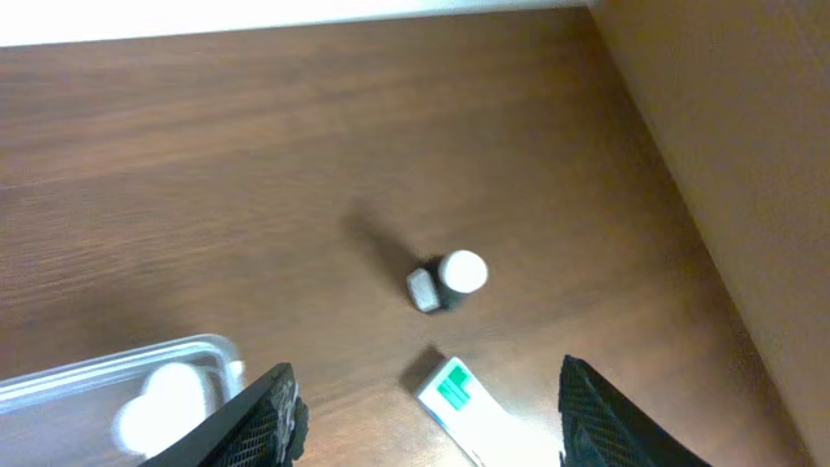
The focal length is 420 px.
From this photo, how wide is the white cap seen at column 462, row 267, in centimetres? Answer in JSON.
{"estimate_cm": 3.6}
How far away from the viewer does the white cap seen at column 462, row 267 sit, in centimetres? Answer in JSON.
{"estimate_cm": 33.4}
